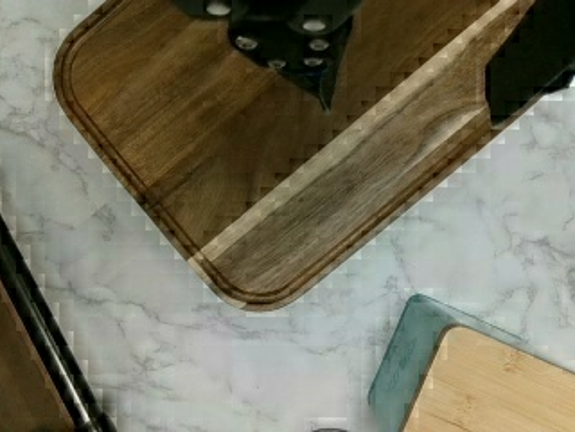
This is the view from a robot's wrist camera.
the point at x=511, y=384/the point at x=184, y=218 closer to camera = the point at x=511, y=384
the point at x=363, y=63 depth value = 48.1 cm
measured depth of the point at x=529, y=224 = 49.5 cm
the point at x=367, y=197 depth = 48.7 cm
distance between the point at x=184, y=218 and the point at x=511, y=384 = 29.4 cm
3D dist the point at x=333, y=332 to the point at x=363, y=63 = 24.0 cm
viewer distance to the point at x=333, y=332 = 50.4 cm
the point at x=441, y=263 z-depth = 49.8 cm
